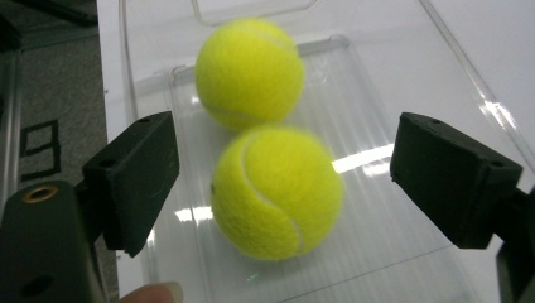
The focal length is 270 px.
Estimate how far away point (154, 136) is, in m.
0.085
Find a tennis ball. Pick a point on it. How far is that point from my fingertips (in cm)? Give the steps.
Where the fingertips would meet: at (279, 139), depth ≈ 10.8 cm
Tennis ball: at (250, 67), depth ≈ 14.2 cm
Forward = object depth − fingertip depth = 14.2 − 10.8 = 3.4 cm
Right of the fingertips ≈ -1.3 cm
Down from the fingertips ≈ -3.9 cm
Distance = √(forward² + right² + down²) = √(3.4² + (-1.3)² + (-3.9)²) = 5.3 cm
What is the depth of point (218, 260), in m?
0.162
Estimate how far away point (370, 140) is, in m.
0.195
